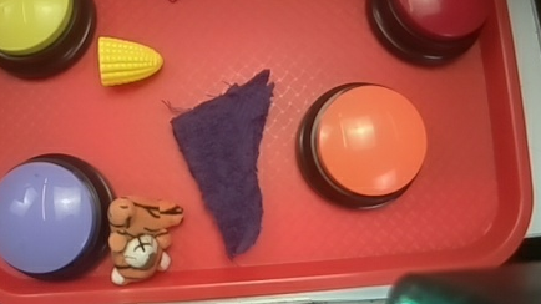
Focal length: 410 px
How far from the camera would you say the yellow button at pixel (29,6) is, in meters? Approx. 0.258 meters.
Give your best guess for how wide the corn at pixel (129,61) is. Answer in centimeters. Approx. 2.7 centimeters.
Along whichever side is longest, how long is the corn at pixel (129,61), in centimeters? Approx. 4.1 centimeters.
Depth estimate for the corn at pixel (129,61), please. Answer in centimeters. Approx. 26.7 centimeters.
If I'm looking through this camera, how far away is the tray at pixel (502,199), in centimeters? Approx. 29.3 centimeters.
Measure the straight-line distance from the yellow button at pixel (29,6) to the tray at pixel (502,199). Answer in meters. Approx. 0.355 meters.
